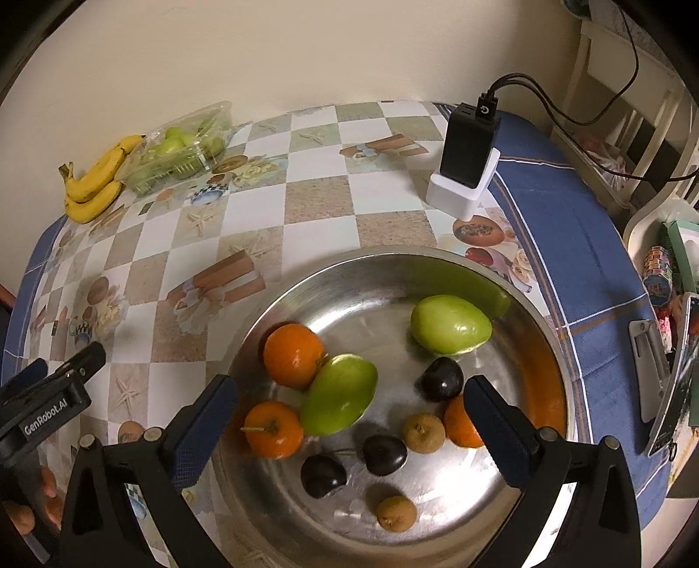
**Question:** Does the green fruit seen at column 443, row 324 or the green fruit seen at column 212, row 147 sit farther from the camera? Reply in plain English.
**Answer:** the green fruit seen at column 212, row 147

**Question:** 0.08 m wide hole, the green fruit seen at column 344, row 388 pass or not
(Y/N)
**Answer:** Y

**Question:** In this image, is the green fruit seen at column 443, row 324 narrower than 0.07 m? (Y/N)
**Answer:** Y

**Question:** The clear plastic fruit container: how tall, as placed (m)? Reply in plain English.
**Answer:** It stands 0.051 m high.

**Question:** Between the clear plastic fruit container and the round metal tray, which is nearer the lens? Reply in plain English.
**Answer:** I'd say the round metal tray.

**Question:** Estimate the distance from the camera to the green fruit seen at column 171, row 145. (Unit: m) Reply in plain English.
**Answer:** Roughly 0.266 m.

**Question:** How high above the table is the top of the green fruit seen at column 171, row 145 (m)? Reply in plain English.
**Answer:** Its top is 0.048 m up.

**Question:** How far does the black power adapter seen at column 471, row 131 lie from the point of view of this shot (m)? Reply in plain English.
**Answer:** I'd estimate 0.158 m.

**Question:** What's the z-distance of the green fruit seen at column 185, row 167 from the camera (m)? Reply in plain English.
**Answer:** Approximately 0.276 m.

